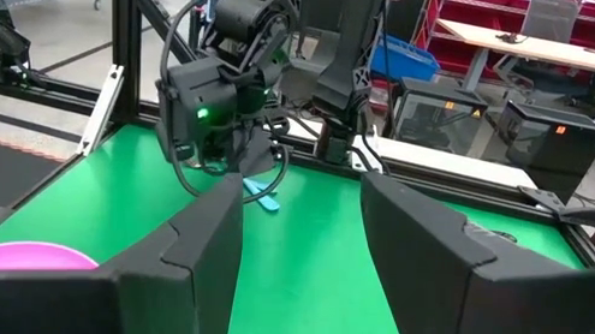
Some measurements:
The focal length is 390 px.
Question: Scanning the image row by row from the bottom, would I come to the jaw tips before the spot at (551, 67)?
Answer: yes

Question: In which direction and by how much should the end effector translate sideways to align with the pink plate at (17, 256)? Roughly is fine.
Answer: 0.24 m left

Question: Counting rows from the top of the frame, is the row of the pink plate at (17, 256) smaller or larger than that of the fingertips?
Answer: larger

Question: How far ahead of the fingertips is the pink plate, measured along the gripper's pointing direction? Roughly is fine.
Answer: 0.20 m

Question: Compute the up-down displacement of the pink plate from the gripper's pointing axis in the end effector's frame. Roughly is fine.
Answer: 0.19 m down

